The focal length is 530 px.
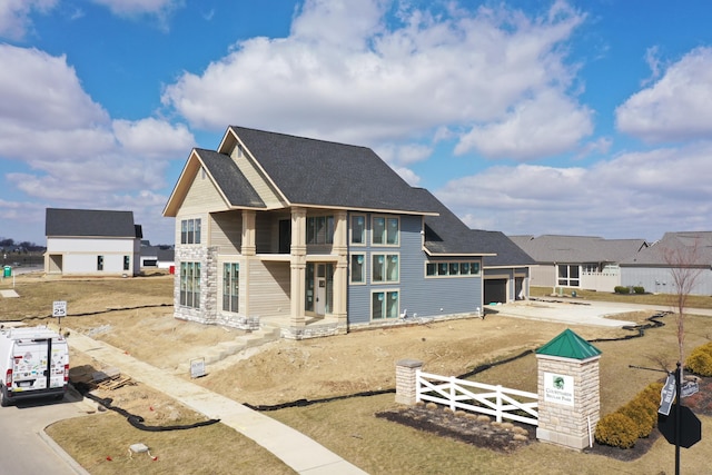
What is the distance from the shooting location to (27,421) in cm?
1669

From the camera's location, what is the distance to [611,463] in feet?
38.4

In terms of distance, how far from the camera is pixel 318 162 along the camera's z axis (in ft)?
104

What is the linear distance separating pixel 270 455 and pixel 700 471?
9.57 metres

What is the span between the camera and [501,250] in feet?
144

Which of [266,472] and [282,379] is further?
[282,379]

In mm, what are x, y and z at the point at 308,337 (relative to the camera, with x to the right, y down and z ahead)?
(-2398, 5079, 26828)

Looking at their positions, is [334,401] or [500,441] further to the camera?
[334,401]

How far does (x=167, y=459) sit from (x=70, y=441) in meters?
3.68

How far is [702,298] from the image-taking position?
48.0 metres

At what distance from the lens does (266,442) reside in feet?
45.3

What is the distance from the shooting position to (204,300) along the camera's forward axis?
104 feet

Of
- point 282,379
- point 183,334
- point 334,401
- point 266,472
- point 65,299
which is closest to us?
point 266,472

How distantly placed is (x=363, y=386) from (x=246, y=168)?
16.4 meters

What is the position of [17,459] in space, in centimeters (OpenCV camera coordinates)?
(-850, 558, 1327)

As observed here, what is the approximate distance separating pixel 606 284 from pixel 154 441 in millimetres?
56414

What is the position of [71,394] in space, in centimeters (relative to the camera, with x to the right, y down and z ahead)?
(-1092, 602, 2031)

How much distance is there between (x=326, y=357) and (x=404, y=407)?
7.67 m

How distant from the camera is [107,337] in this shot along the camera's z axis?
1261 inches

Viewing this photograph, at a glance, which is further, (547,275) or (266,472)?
(547,275)

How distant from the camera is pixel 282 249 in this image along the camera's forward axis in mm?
32094

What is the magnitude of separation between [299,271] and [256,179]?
652 centimetres

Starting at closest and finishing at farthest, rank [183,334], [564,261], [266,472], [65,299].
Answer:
[266,472] → [183,334] → [65,299] → [564,261]
